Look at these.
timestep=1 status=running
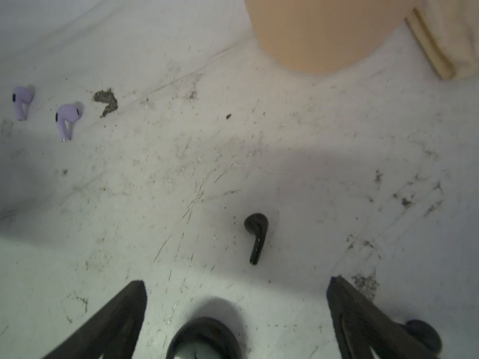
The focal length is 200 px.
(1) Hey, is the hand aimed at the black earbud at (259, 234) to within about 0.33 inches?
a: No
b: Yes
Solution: a
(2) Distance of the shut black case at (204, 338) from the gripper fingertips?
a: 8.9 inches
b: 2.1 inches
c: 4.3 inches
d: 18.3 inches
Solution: b
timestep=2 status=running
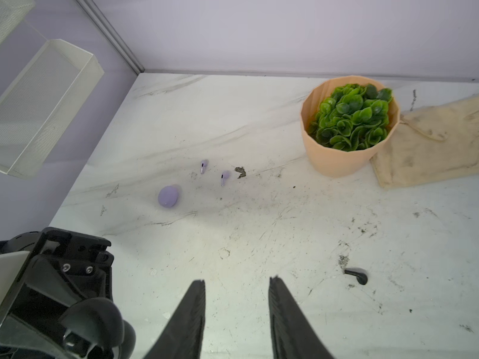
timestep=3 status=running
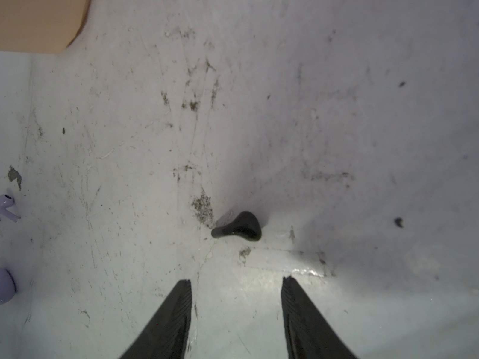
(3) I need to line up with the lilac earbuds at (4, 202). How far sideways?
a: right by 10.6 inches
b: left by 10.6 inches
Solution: b
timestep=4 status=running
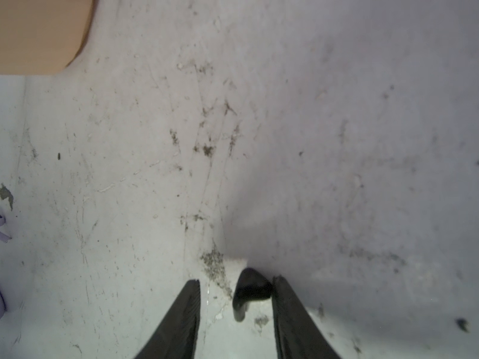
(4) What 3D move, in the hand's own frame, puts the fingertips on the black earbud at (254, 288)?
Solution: right by 0.4 inches / down by 0.1 inches / forward by 0.1 inches
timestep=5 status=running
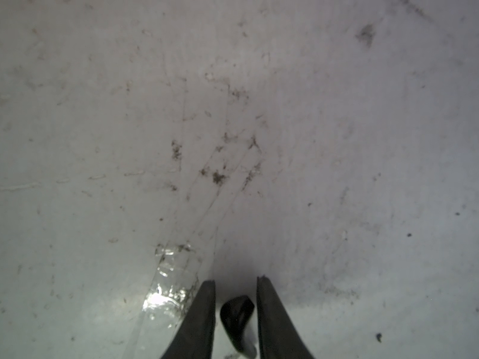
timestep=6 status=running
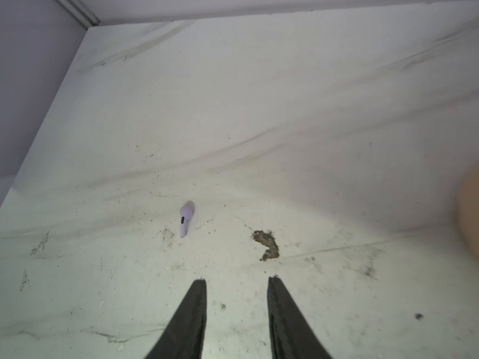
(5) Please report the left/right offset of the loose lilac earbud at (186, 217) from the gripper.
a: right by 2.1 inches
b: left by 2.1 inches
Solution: b
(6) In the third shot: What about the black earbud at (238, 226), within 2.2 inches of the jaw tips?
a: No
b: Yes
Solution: b
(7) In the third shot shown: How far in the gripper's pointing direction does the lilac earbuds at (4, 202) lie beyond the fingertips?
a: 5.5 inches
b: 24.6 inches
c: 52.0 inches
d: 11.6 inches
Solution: a
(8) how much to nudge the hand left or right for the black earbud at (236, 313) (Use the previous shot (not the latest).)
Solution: right by 0.1 inches
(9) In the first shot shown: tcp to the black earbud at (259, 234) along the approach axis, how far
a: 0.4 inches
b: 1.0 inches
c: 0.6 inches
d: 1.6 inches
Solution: d
